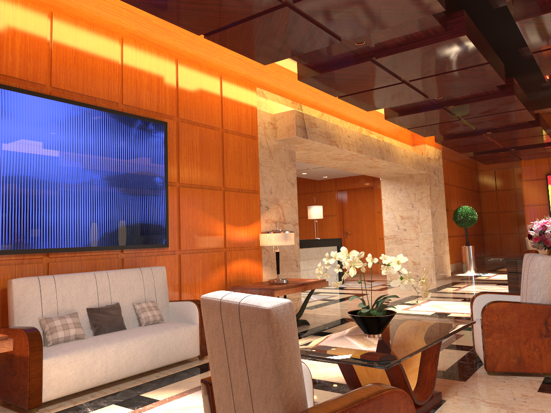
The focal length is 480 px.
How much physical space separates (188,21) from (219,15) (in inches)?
13.0

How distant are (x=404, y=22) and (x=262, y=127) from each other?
9.82 feet

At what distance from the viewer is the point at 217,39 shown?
5000 mm

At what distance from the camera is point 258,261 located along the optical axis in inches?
267

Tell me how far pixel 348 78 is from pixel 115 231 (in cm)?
357

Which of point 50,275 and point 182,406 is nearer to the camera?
point 182,406

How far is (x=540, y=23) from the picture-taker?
193 inches

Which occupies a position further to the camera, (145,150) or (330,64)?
(330,64)

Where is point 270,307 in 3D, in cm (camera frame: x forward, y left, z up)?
(165, 2, -42)

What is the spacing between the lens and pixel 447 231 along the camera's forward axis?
1316 centimetres

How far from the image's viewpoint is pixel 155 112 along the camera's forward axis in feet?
18.1

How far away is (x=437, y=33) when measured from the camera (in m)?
5.28

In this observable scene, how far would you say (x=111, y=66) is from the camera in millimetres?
5067

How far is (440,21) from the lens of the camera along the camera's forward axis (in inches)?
199

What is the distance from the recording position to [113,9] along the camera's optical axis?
5198mm

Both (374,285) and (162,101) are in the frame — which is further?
(374,285)

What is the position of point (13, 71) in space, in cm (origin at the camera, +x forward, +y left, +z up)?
(423, 232, 103)

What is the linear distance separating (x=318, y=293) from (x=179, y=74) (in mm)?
6010

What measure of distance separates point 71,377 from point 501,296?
3.79 meters

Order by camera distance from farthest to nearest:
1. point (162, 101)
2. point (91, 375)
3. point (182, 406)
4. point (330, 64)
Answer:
point (330, 64)
point (162, 101)
point (91, 375)
point (182, 406)

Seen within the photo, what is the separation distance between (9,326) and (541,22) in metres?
5.66

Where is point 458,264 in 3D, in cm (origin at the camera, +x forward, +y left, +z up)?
(1496, -573, -241)

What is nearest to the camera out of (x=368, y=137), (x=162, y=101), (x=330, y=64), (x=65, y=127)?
(x=65, y=127)
